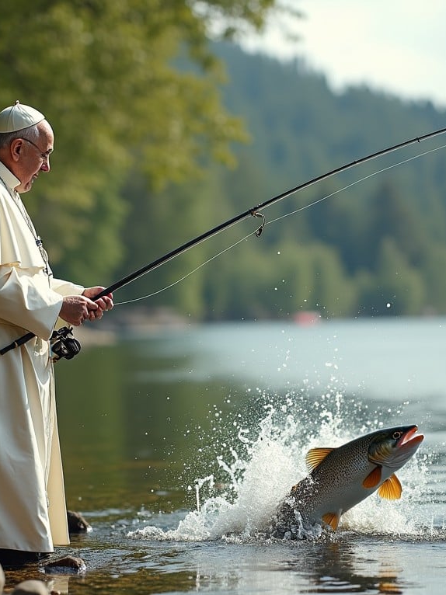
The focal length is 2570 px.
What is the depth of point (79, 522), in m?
15.60
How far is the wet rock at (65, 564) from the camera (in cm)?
1263.3
